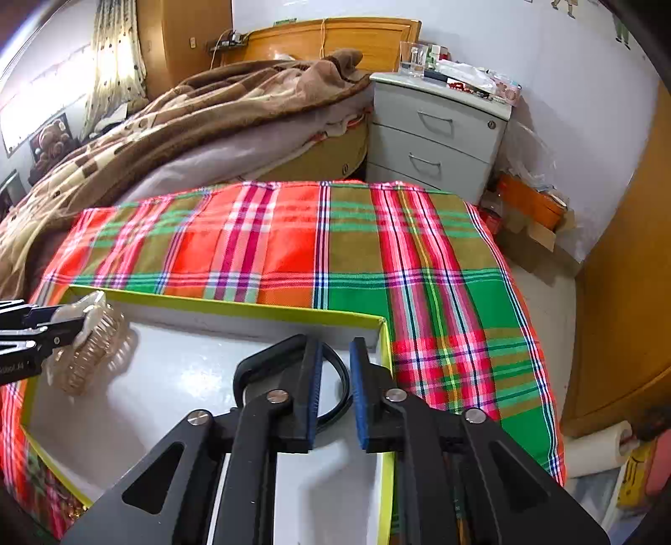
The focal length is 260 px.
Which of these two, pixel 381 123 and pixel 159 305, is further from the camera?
pixel 381 123

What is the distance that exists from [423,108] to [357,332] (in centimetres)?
68.1

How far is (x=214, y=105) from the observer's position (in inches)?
27.64

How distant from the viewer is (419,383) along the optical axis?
0.458 ft

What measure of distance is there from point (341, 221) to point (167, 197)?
0.225 m

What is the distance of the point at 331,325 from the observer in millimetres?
140

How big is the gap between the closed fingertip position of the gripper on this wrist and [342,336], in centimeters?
1.6

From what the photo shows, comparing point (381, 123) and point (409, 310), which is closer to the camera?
point (409, 310)

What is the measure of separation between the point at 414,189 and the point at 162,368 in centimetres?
28.8

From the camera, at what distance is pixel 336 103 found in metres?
0.581

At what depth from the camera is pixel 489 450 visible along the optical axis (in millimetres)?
48

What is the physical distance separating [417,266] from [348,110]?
676mm

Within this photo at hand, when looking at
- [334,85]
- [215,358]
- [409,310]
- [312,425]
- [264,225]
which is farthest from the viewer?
[334,85]

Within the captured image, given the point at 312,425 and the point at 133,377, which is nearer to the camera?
the point at 312,425

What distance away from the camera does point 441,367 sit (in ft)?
0.476

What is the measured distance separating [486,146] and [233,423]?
2.421 ft

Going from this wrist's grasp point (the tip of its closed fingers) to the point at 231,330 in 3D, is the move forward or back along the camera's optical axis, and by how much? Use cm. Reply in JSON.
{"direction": "forward", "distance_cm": 2.3}

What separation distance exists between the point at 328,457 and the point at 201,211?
0.782 ft

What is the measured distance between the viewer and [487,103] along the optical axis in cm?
45.3

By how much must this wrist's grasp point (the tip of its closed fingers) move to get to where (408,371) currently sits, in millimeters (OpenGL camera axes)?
(44, -18, -16)

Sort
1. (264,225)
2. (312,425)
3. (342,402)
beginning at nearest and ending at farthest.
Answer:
(312,425) < (342,402) < (264,225)

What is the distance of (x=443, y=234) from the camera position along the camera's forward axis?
8.68 inches

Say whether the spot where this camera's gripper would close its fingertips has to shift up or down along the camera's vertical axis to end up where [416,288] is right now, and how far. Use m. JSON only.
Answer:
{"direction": "up", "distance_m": 0.031}

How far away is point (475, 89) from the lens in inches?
20.10

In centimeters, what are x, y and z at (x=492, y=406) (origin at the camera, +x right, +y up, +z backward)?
(10.0, -7.9, -12.7)

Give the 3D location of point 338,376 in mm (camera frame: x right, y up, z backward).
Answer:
(3, -55, -143)

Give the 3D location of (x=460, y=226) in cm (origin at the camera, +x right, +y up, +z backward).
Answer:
(12.5, 5.4, -23.0)
